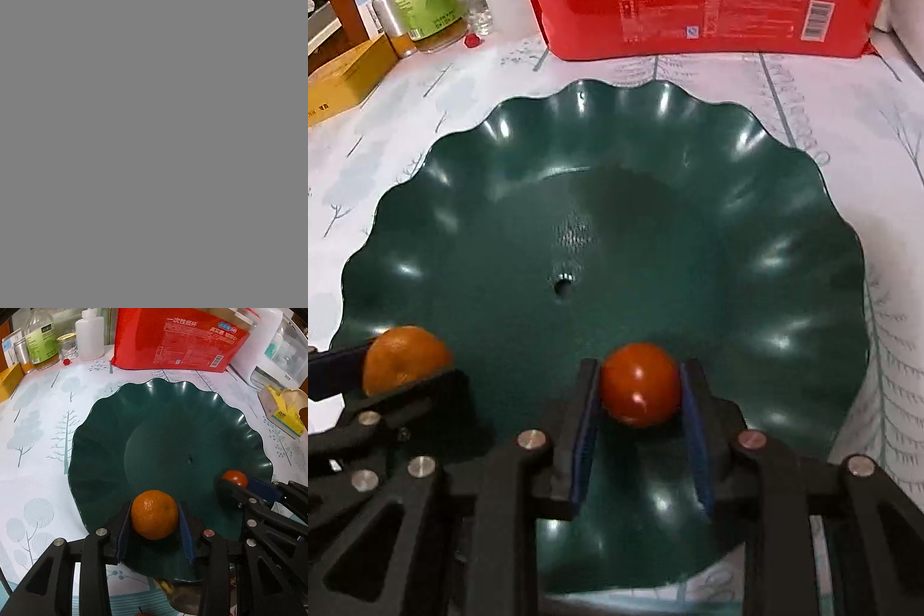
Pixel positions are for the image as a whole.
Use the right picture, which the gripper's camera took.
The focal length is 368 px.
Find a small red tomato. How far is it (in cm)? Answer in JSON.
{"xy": [641, 384], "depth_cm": 10.8}
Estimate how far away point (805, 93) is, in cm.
21.7
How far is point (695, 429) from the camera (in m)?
0.087
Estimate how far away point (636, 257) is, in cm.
15.8
